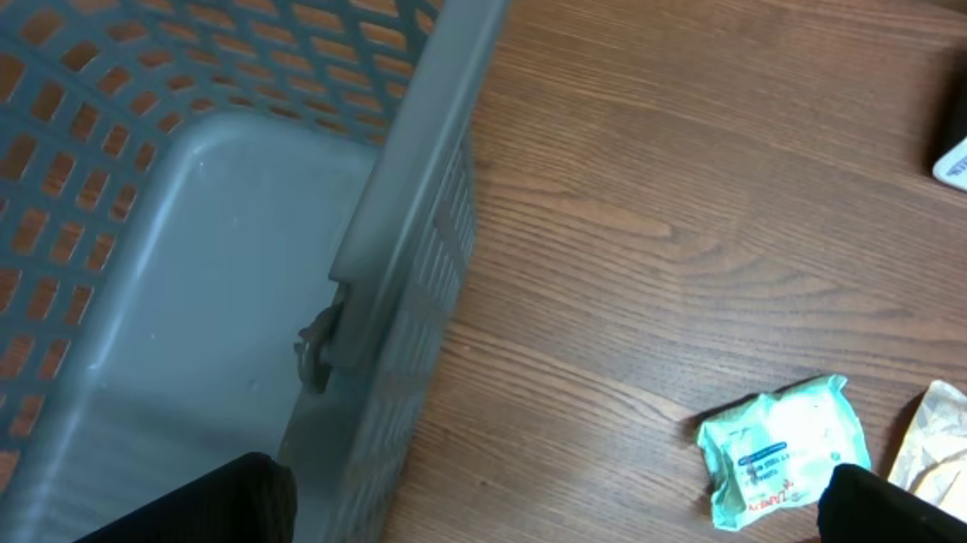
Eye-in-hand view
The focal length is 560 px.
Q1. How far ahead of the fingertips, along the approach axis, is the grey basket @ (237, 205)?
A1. 31.2 cm

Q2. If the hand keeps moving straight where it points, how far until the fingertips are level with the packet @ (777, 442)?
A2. 21.5 cm

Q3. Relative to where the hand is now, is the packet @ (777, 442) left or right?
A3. Right

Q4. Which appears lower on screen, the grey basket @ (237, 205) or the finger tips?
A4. The finger tips

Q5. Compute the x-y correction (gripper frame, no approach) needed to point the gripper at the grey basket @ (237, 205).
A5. 22.4 cm to the left, then 4.7 cm down

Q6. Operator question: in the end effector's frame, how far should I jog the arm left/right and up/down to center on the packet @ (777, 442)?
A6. 14.9 cm to the right, then 17.8 cm down

